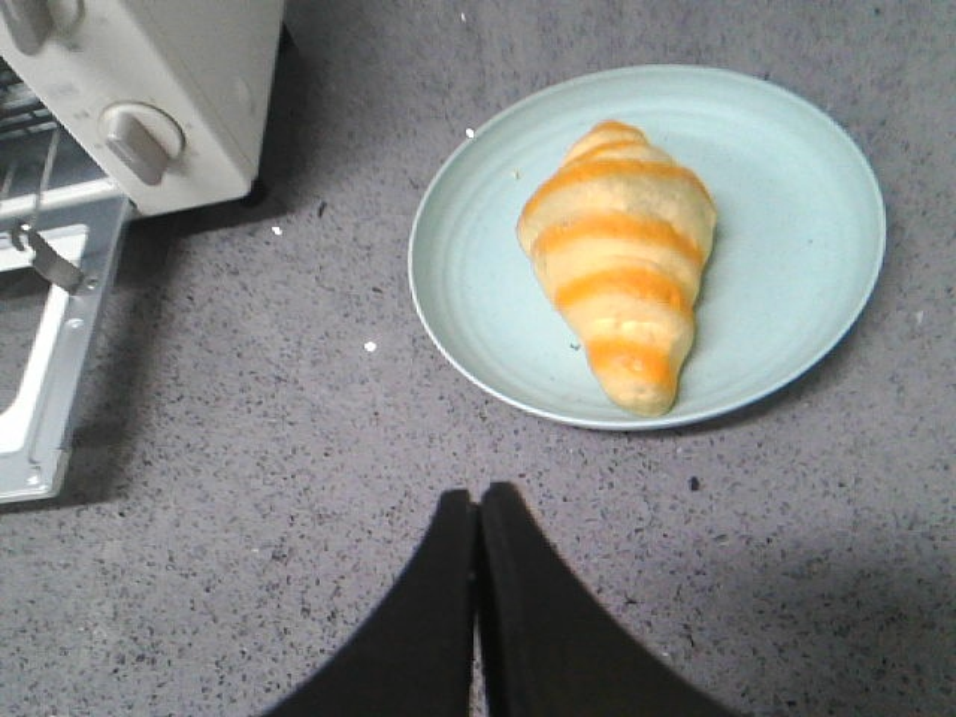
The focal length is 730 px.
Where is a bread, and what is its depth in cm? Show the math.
Location: (616, 232)
Edges: (560, 311), (716, 217)
Size in pixels = √((716 - 560)² + (311 - 217)²) = 182 px
Real size ≈ 7.8 cm
Depth = focal length · real size / size in pixels = 730 · 7.8 / 182 = 31.3 cm
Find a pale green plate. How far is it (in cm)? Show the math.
Location: (801, 224)
Edges: (410, 247), (883, 247)
Size in pixels = 883 - 410 = 473 px
Real size ≈ 19.7 cm
Depth = focal length · real size / size in pixels = 730 · 19.7 / 473 = 30.4 cm
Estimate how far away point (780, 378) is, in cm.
26.6
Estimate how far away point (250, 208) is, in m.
0.422
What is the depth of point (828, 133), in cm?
32.1
